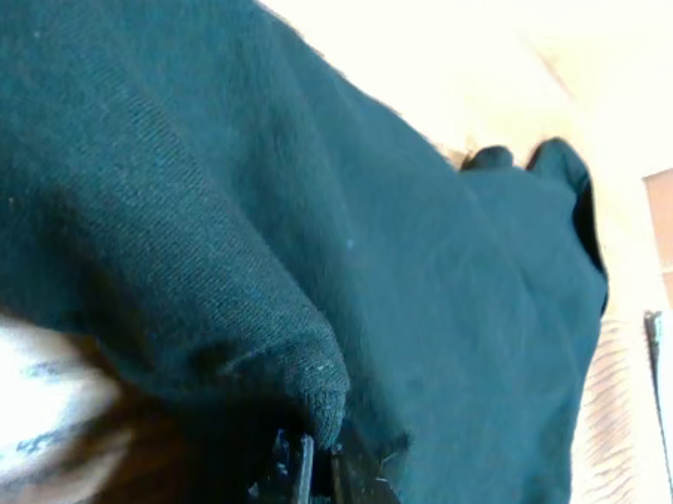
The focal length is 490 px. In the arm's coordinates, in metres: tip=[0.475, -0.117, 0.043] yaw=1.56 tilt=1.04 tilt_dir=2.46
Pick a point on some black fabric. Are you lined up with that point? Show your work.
Black fabric: pixel (121, 155)
Going straight down, the gripper lands at: (204, 432)
Gap right in the picture ≈ -0.038 m
Gap up in the picture ≈ 0.055 m
Picture right, in the arm's axes = (cos(yaw), sin(yaw)) = (cos(1.56), sin(1.56)) = (0.011, 1.000)
Picture up, in the arm's axes = (-sin(yaw), cos(yaw)) = (-1.000, 0.011)
Move = gap right × picture right + gap up × picture up = -0.038 × (0.011, 1.000) + 0.055 × (-1.000, 0.011) = (-0.055, -0.037) m
Target = tip + move = (0.475, -0.117) + (-0.055, -0.037) = (0.420, -0.154) m
Length of the move = √((-0.055)² + (-0.037)²) = 0.066 m
Lined up (within 0.02 m)? 0.066 ≥ 0.02, so no
